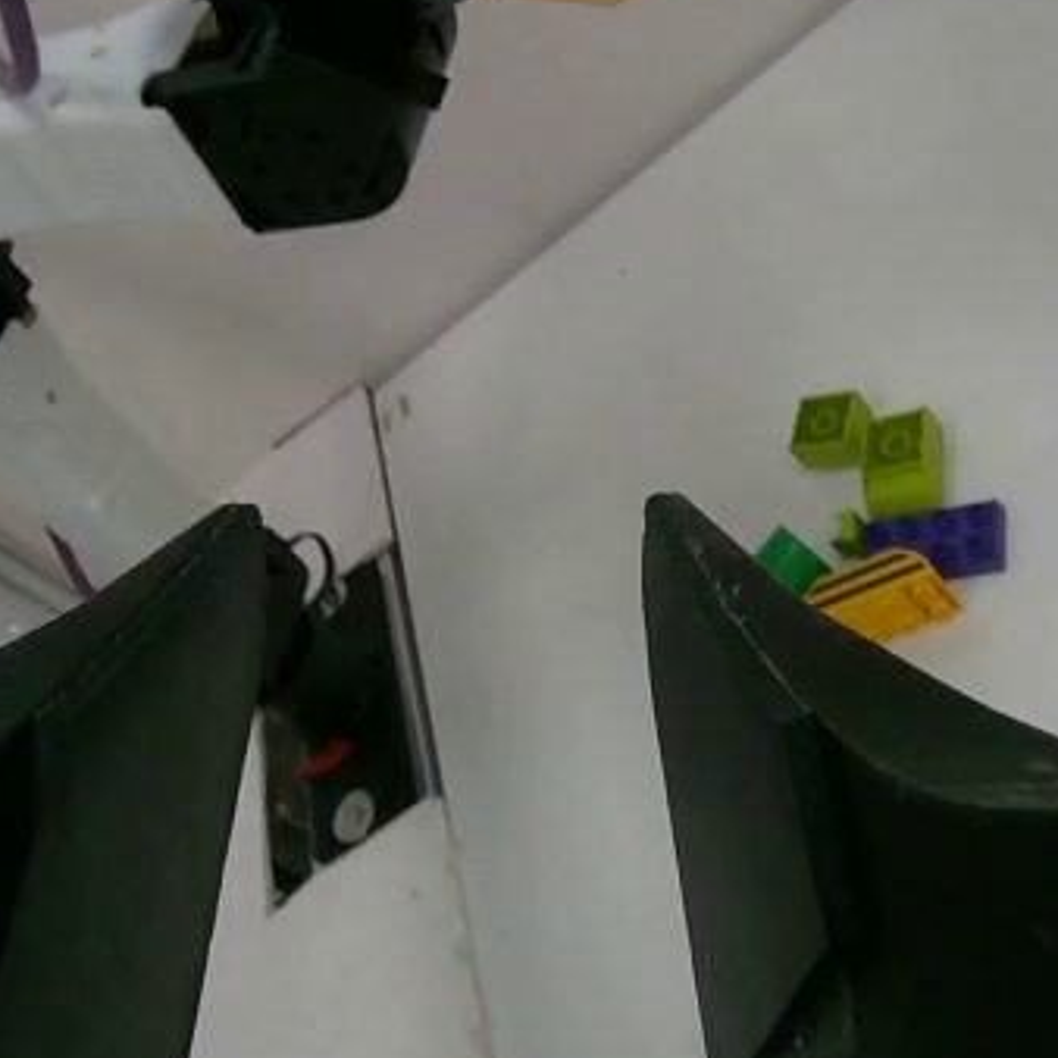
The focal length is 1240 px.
Q1. Looking at the gripper camera image, is the lime green brick at <906, 446> narrower than 0.8 in?
A1. No.

Q2. Toward the purple brick at <962, 539>, how far does the lime green brick at <906, 446> need to go in each camera direction: left/right, up/down, forward/back?
A2. 0.5 in right, 1.5 in down and 1.5 in back.

